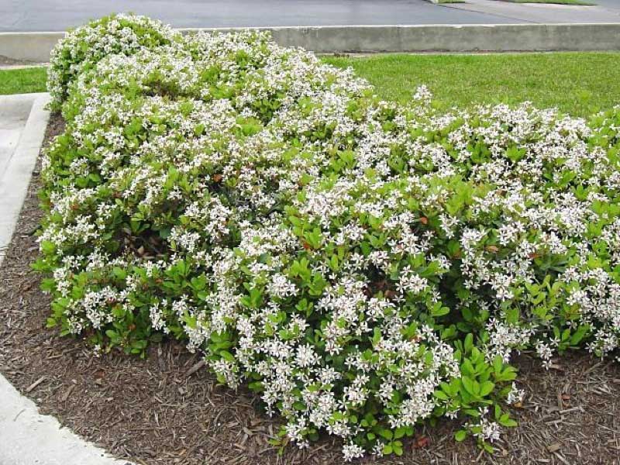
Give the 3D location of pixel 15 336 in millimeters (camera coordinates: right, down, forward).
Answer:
(-1686, 598, 3959)

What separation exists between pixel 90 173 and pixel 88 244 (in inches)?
33.5

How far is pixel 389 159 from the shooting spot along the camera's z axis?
4.41 metres

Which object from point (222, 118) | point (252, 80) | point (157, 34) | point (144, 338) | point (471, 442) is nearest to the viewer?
point (471, 442)

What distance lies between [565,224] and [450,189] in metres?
0.59

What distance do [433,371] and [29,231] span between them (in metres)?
3.50

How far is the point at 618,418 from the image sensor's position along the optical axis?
3.10 meters

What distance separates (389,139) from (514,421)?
2.16 m

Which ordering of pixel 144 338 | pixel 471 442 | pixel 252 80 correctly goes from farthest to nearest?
1. pixel 252 80
2. pixel 144 338
3. pixel 471 442

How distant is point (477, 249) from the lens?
3.15 meters

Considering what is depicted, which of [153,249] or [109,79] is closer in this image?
[153,249]

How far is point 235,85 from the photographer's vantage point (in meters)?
5.95

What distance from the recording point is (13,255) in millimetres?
4844

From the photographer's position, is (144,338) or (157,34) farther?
(157,34)

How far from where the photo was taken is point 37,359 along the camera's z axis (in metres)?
3.76

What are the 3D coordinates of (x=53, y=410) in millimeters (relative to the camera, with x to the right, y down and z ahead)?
(-1259, 872, 3385)

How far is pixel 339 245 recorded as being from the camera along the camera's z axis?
3.17m

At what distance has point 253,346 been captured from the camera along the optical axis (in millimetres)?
3088

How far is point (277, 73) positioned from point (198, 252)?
2939 mm

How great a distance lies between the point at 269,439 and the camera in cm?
310

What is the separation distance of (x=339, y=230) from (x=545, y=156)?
164 centimetres

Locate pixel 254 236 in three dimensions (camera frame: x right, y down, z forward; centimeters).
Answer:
(-27, 2, 340)

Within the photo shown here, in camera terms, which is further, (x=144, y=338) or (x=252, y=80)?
(x=252, y=80)
